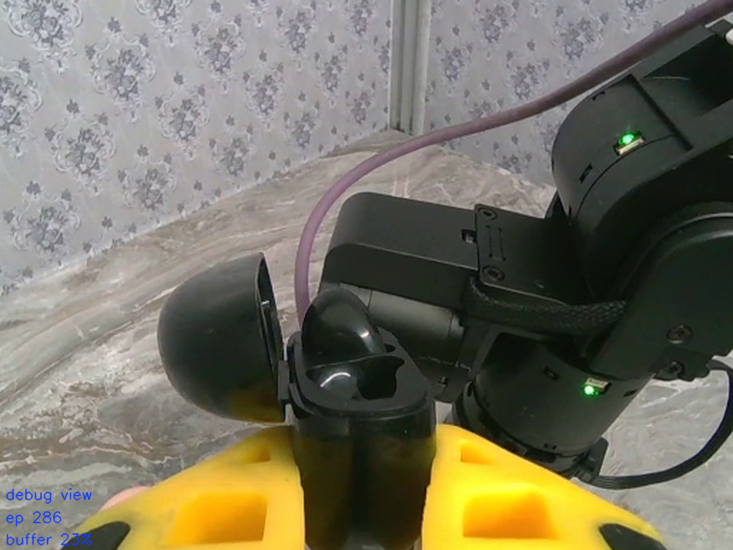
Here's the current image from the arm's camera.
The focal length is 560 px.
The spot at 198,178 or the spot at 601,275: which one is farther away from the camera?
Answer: The spot at 198,178
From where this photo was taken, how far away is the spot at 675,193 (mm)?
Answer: Approximately 145 mm
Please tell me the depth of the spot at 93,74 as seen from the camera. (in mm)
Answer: Approximately 517 mm
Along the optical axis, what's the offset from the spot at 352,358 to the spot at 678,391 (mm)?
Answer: Approximately 357 mm
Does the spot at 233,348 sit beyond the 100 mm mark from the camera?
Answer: No
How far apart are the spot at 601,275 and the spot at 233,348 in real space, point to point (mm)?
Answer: Approximately 118 mm
